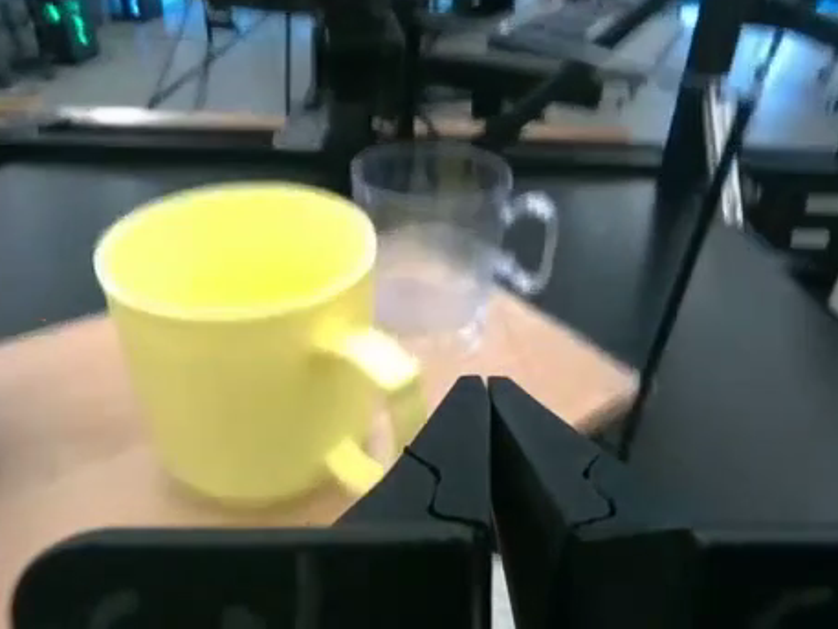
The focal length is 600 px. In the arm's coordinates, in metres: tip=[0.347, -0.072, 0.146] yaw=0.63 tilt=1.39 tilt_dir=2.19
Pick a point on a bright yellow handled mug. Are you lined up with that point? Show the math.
Bright yellow handled mug: at (248, 353)
Where the gripper would land if it went straight down: below the picture
Offset right in the picture ≈ -0.063 m
Offset up in the picture ≈ 0.061 m
Picture right, in the arm's axes = (cos(yaw), sin(yaw)) = (cos(0.63), sin(0.63)) = (0.808, 0.589)
Picture up, in the arm's axes = (-sin(yaw), cos(yaw)) = (-0.589, 0.808)
Move = offset right × picture right + offset up × picture up = -0.063 × (0.808, 0.589) + 0.061 × (-0.589, 0.808) = (-0.087, 0.012) m
Target = tip + move = (0.347, -0.072) + (-0.087, 0.012) = (0.260, -0.060) m
Distance to move = √((-0.087)² + 0.012²) = 0.088 m
Lined up (within 0.02 m)? 0.088 ≥ 0.02, so no
